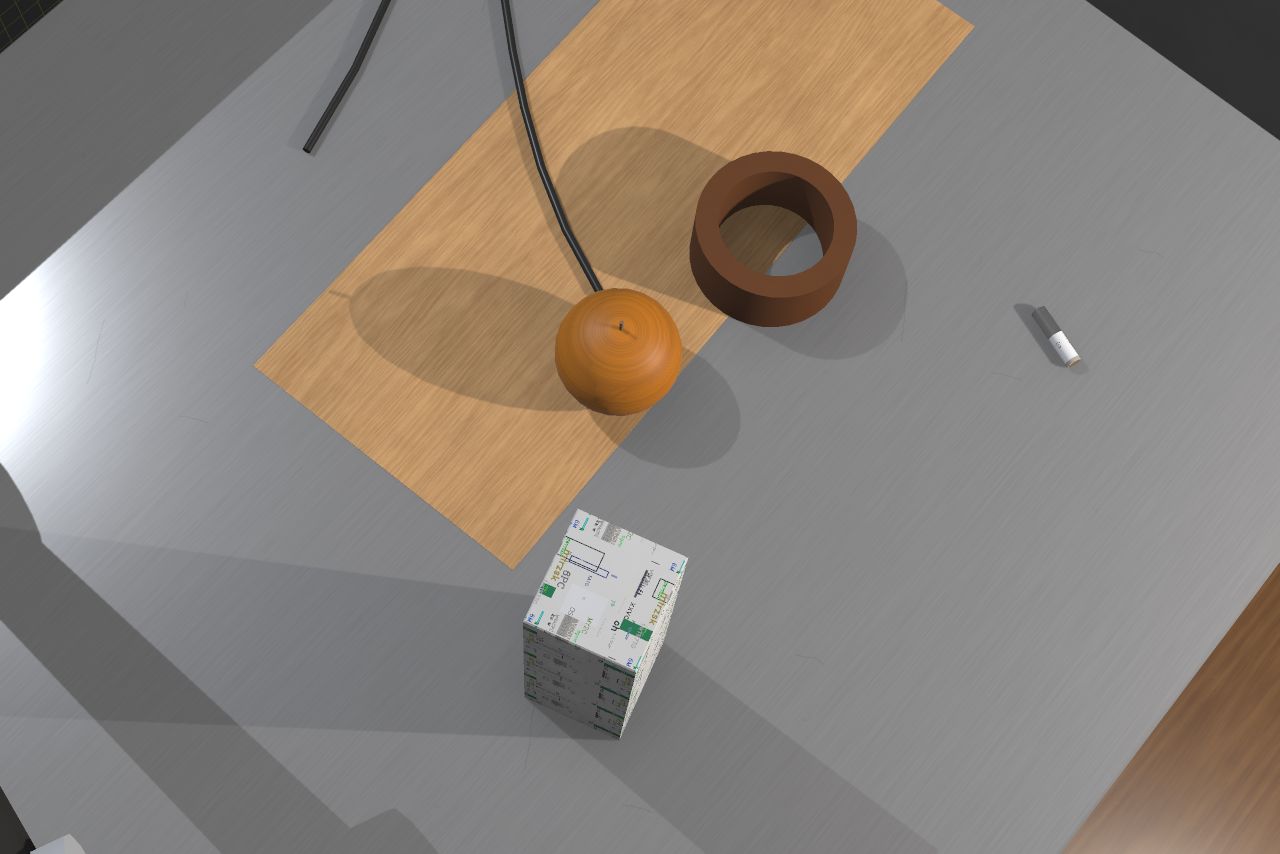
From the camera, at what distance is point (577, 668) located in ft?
3.190

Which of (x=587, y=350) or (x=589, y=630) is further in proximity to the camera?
(x=587, y=350)

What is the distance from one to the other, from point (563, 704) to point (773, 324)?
29.7cm

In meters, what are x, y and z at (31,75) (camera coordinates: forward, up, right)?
(1.238, 0.241, -0.418)

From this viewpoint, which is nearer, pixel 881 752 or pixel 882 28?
pixel 881 752

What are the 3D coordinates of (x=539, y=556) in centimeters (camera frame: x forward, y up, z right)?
(114.1, -8.2, -6.4)

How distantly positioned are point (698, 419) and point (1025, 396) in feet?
0.719

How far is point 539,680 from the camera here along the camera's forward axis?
1.044 m

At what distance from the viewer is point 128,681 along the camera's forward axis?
1099 mm

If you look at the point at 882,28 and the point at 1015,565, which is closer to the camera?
the point at 1015,565

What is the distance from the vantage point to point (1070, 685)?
1.131 m

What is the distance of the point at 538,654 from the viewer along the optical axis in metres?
0.982

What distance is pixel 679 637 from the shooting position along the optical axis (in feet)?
3.700

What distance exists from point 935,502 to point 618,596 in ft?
1.019

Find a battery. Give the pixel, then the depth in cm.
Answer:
(1056, 336), 120.2 cm

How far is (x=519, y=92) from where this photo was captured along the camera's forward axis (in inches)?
49.14

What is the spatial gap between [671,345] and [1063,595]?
0.977 feet

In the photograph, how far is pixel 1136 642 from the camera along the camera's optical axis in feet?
3.751
